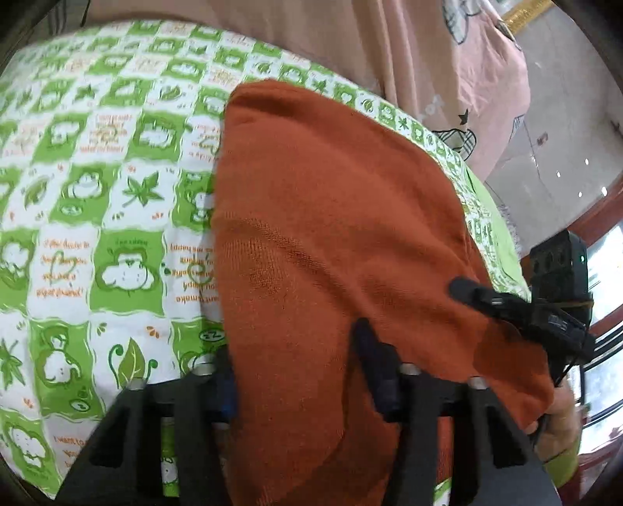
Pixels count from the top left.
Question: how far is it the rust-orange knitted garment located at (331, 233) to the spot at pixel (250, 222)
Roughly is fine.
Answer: Roughly 4 cm.

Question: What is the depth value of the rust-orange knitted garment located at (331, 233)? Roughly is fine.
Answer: Roughly 12 cm.

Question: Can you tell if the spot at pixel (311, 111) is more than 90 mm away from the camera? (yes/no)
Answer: Yes.

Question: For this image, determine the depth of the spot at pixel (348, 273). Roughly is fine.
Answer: Roughly 12 cm.

